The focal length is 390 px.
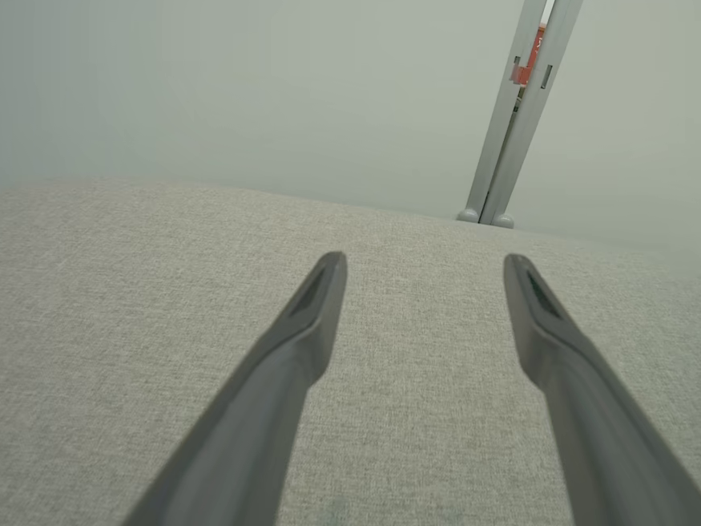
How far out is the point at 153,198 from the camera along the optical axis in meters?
0.363

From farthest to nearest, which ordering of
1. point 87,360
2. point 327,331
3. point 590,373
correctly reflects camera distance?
point 87,360, point 327,331, point 590,373

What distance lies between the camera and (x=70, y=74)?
0.636m

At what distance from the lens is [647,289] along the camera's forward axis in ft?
1.004

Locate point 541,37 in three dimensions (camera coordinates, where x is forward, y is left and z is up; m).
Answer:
(0.512, -0.275, 0.330)

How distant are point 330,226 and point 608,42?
0.509m

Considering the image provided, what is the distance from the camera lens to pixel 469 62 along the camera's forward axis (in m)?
0.541

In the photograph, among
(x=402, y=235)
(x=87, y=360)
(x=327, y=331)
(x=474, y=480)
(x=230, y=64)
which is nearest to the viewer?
(x=327, y=331)

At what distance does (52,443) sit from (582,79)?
2.259ft

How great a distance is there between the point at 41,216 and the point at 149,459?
0.792ft

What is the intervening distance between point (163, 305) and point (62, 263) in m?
0.084

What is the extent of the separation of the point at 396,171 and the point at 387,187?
33 millimetres

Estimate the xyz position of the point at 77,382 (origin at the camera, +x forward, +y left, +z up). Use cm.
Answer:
(20.7, 13.0, -5.7)

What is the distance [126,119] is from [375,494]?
0.704 metres

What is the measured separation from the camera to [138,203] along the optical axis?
35.2 centimetres

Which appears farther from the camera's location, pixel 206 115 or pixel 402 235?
pixel 206 115

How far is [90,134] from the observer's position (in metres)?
0.692

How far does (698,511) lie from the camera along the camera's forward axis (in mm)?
46

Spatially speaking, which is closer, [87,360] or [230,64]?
[87,360]

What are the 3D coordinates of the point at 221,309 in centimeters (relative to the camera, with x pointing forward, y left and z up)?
(24.9, 7.6, -2.7)

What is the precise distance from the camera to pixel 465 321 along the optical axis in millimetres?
252

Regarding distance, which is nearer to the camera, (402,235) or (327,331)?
(327,331)

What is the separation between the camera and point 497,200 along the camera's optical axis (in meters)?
0.668
